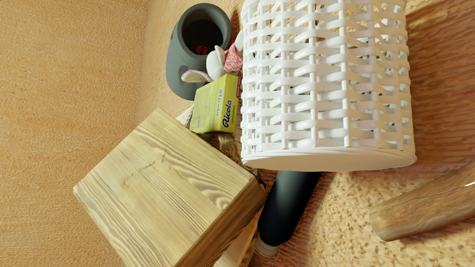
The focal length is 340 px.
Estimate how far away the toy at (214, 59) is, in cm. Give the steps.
Endpoints: (181, 78), (243, 40)
Real span ≈ 16.6 cm
Apparent span = √((243 - 181)² + (78 - 40)²) = 73 px
Depth = focal length · real span / apparent span = 340 · 16.6 / 73 = 77.3 cm
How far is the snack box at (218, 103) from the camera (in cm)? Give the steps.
Endpoints: (227, 73), (226, 133)
Real span ≈ 13.6 cm
Apparent span = √((227 - 226)² + (133 - 73)²) = 60 px
Depth = focal length · real span / apparent span = 340 · 13.6 / 60 = 77.1 cm
